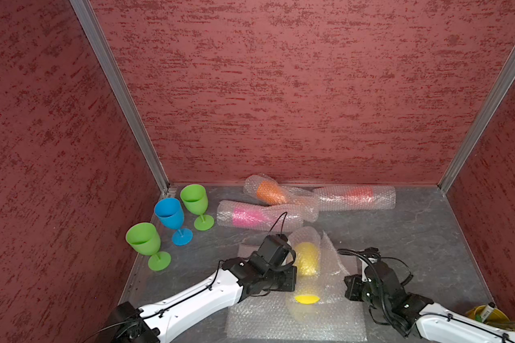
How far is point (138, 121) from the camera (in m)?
1.011
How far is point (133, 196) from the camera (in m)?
1.043
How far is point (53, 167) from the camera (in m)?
0.691
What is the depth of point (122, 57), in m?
0.871
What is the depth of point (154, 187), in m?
1.211
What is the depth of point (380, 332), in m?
0.862
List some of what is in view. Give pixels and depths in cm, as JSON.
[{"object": "blue glass in bubble wrap", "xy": [170, 211], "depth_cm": 97.4}, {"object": "dark green glass in wrap", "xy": [195, 197], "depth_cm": 102.8}, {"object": "red glass in bubble wrap", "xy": [327, 197], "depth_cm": 108.9}, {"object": "orange glass in bubble wrap", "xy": [264, 188], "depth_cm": 111.0}]
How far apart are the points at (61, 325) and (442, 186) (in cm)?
137.3
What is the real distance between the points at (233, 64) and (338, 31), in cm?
31.3
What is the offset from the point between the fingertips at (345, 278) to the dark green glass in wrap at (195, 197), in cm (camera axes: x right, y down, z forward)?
-50.0, -25.1, 15.2
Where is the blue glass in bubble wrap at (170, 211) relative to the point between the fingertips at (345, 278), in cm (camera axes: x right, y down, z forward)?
-56.3, -20.3, 9.8
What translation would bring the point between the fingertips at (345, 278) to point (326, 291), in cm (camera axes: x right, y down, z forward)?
-6.2, 3.1, -3.2
